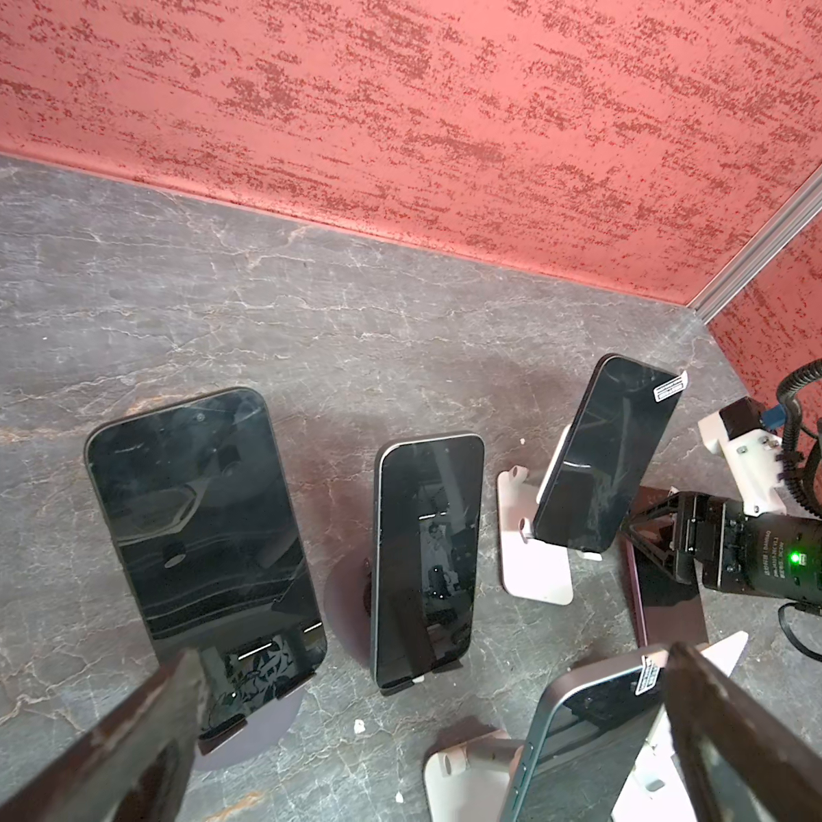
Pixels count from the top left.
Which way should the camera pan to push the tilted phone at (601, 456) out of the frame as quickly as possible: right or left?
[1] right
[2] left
[2] left
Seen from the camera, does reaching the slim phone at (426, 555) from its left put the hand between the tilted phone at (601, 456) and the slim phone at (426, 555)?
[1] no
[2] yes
[1] no
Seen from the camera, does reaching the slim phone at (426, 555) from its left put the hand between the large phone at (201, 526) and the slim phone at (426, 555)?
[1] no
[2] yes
[2] yes
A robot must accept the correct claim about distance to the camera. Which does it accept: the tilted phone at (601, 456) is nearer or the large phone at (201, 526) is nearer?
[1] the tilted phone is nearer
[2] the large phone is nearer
[2] the large phone is nearer
